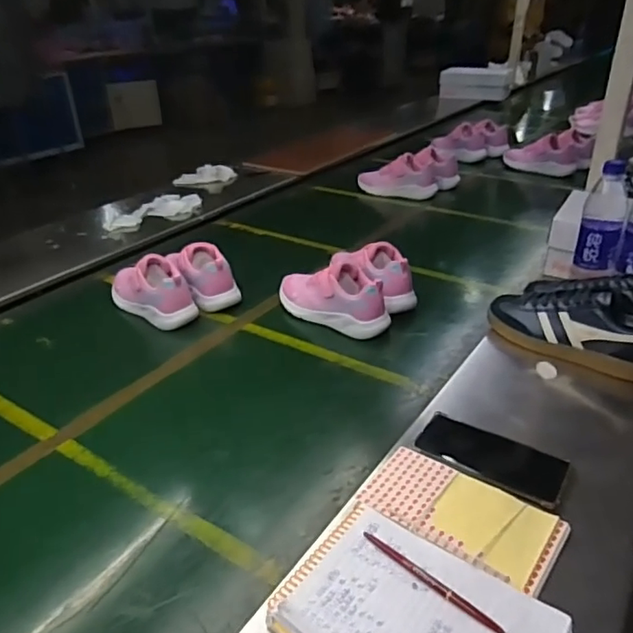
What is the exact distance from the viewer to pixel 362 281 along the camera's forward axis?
3.017 ft

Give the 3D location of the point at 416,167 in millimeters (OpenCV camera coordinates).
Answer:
(262, -389, 1472)

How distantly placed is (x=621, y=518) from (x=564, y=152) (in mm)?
1314

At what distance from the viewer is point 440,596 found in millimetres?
464

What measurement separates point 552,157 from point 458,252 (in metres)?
0.48

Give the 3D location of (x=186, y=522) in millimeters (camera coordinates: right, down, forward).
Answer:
(-141, 223, 582)

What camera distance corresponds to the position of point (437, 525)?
537 millimetres

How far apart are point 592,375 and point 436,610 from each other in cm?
45.6

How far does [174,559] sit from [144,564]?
0.03 m

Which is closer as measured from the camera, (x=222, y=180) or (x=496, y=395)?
(x=496, y=395)

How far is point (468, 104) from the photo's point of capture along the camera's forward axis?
2.54 m

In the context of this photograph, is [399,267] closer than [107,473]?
No

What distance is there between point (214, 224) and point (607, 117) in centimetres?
83.4

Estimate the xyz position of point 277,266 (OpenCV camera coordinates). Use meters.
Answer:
(-0.083, -0.105, 1.174)

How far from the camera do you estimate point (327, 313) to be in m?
0.92

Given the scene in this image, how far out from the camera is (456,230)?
4.593 feet

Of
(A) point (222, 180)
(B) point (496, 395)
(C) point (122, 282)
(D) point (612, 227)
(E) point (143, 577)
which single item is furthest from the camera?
(A) point (222, 180)

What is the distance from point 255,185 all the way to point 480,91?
4.620 feet

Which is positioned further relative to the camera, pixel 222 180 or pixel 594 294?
pixel 222 180

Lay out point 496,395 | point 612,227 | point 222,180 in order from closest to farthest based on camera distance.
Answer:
point 496,395 → point 612,227 → point 222,180

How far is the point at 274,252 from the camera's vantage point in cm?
122.1

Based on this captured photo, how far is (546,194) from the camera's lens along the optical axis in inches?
65.92

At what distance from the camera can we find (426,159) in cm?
147.8
